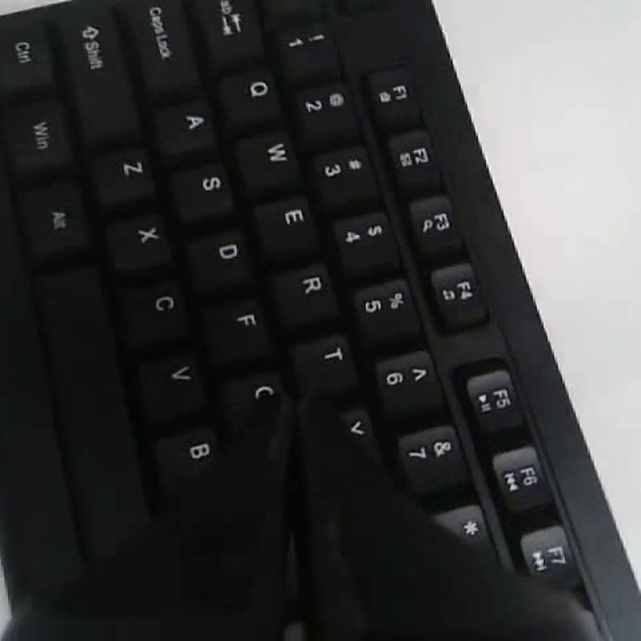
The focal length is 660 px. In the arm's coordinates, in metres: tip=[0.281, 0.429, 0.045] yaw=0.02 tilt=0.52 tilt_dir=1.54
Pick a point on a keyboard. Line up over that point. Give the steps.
Keyboard: pixel (226, 203)
Where the gripper would land: (283, 458)
Error right in the image ≈ -0.016 m
Error up in the image ≈ 0.065 m
Image right, in the arm's axes = (cos(yaw), sin(yaw)) = (cos(0.02), sin(0.02)) = (1.000, 0.020)
Image up, in the arm's axes = (-sin(yaw), cos(yaw)) = (-0.020, 1.000)
Move = error right × image right + error up × image up = -0.016 × (1.000, 0.020) + 0.065 × (-0.020, 1.000) = (-0.017, 0.065) m
New position = tip + move = (0.281, 0.429) + (-0.017, 0.065) = (0.264, 0.494) m
Distance to move = √((-0.017)² + 0.065²) = 0.067 m
Lined up already (within 0.02 m)? 0.067 ≥ 0.02, so no
